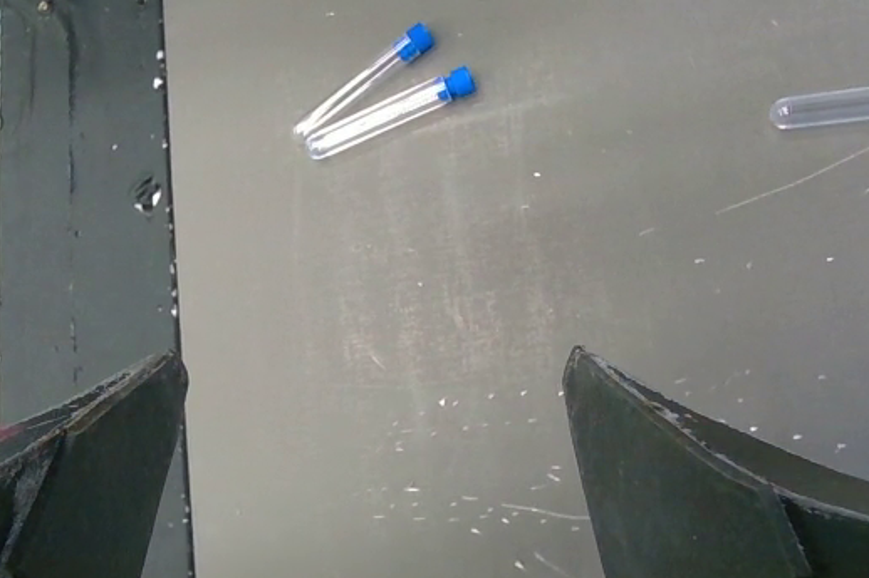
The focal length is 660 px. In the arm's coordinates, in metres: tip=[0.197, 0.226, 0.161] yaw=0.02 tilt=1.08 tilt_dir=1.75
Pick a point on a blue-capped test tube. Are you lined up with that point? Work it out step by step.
Blue-capped test tube: pixel (418, 39)
Spot straight below the gripper: (470, 389)
Gap right in the picture ~ -0.022 m
Gap up in the picture ~ 0.166 m
Picture right, in the arm's axes = (cos(yaw), sin(yaw)) = (cos(0.02), sin(0.02)) = (1.000, 0.020)
Picture up, in the arm's axes = (-sin(yaw), cos(yaw)) = (-0.020, 1.000)
Move = gap right * picture right + gap up * picture up = -0.022 * (1.000, 0.020) + 0.166 * (-0.020, 1.000) = (-0.025, 0.166) m
New position = tip + move = (0.197, 0.226) + (-0.025, 0.166) = (0.172, 0.392) m
Length of the move = sqrt((-0.025)**2 + 0.166**2) = 0.168 m
Lined up (within 0.02 m)? 0.168 >= 0.02, so no
